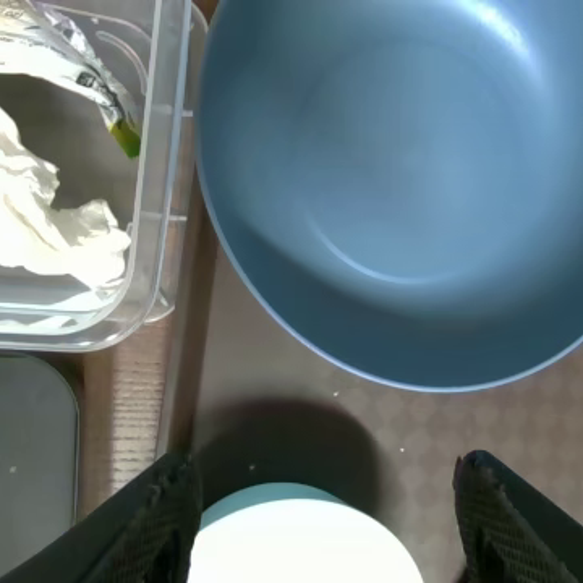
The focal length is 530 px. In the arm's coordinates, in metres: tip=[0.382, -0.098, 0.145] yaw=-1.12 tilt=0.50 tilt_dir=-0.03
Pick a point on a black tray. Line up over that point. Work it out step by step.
Black tray: pixel (276, 418)
Where the gripper would land: (242, 358)
Gap right in the picture ≈ 0.016 m
Gap up in the picture ≈ -0.029 m
Picture right, in the arm's axes = (cos(yaw), sin(yaw)) = (cos(-1.12), sin(-1.12)) = (0.436, -0.900)
Picture up, in the arm's axes = (-sin(yaw), cos(yaw)) = (0.900, 0.436)
Move = gap right × picture right + gap up × picture up = 0.016 × (0.436, -0.900) + (-0.029) × (0.900, 0.436) = (-0.019, -0.027) m
New position = tip + move = (0.382, -0.098) + (-0.019, -0.027) = (0.363, -0.125) m
Distance to move = √((-0.019)² + (-0.027)²) = 0.033 m
Lined up to begin with (within 0.02 m)? 0.033 ≥ 0.02, so no
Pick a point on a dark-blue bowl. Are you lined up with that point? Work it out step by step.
Dark-blue bowl: pixel (434, 135)
Where the gripper would land: (242, 358)
Gap right in the picture ≈ 0.090 m
Gap up in the picture ≈ 0.106 m
Picture right, in the arm's axes = (cos(yaw), sin(yaw)) = (cos(-1.12), sin(-1.12)) = (0.436, -0.900)
Picture up, in the arm's axes = (-sin(yaw), cos(yaw)) = (0.900, 0.436)
Move = gap right × picture right + gap up × picture up = 0.090 × (0.436, -0.900) + 0.106 × (0.900, 0.436) = (0.135, -0.035) m
New position = tip + move = (0.382, -0.098) + (0.135, -0.035) = (0.517, -0.133) m
Distance to move = √(0.135² + (-0.035)²) = 0.139 m
Lined up (within 0.02 m)? 0.139 ≥ 0.02, so no
